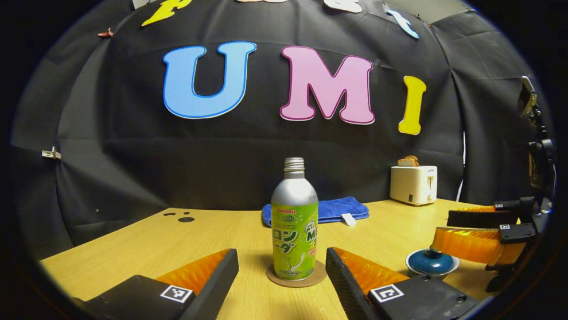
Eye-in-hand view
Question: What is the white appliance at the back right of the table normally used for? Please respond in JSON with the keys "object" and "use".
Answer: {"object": "toaster", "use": "toasting slices of bread"}

Question: What's the z-distance of the round brown coaster at (313,279) from the camera, in m?
Answer: Its depth is about 0.199 metres.

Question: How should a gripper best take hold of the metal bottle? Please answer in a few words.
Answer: Grip its sides gently, keeping it upright.

Question: In this picture, how far from the camera is the green label at (294,226), in m?
Answer: Looks like 0.191 metres.

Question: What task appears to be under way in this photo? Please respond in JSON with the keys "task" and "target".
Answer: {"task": "approaching an object with the open gripper, apparently to grasp it", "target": "green and silver bottle"}

